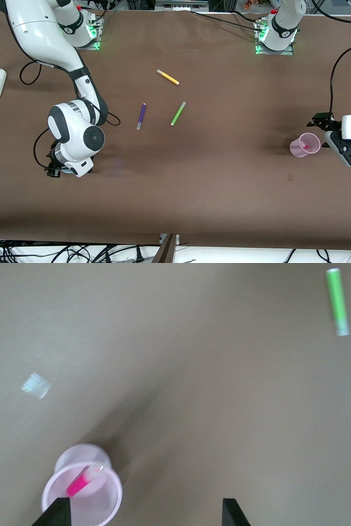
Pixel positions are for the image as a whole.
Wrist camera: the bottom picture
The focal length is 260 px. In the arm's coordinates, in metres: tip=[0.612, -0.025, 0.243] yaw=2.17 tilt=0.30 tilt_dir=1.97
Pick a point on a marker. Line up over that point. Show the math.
Marker: pixel (82, 480)
Where the gripper would land: (111, 425)
Error right in the picture ≈ -0.047 m
Error up in the picture ≈ -0.064 m
Picture right, in the arm's axes = (cos(yaw), sin(yaw)) = (cos(2.17), sin(2.17)) = (-0.564, 0.826)
Picture up, in the arm's axes = (-sin(yaw), cos(yaw)) = (-0.826, -0.564)
Move = error right × picture right + error up × picture up = -0.047 × (-0.564, 0.826) + (-0.064) × (-0.826, -0.564) = (0.079, -0.003) m
New position = tip + move = (0.612, -0.025) + (0.079, -0.003) = (0.691, -0.028) m
Distance to move = √(0.079² + (-0.003)²) = 0.079 m
Lined up already (within 0.02 m)? 0.079 ≥ 0.02, so no
